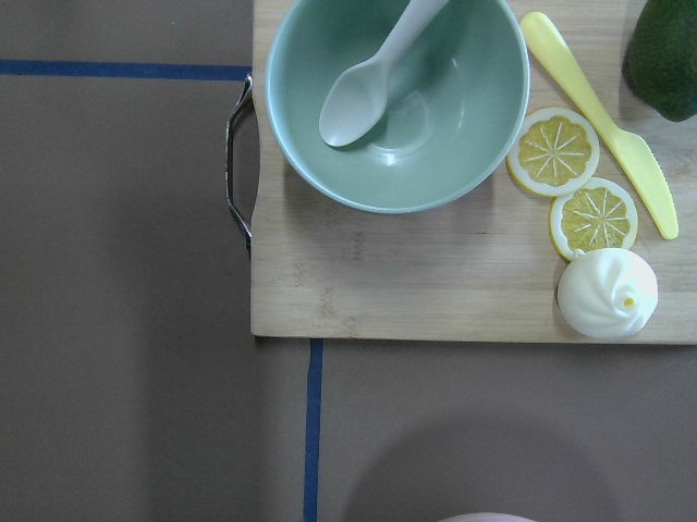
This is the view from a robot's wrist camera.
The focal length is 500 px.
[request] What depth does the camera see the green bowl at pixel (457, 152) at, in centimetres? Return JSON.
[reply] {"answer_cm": 29.1}
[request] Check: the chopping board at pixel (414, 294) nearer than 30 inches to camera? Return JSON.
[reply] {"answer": true}
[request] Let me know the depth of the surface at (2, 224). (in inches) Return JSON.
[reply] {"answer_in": 13.7}
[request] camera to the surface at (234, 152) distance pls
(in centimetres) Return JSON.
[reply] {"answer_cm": 34.3}
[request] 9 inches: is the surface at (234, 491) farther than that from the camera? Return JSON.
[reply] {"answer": true}
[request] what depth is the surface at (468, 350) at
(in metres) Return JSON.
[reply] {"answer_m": 0.347}
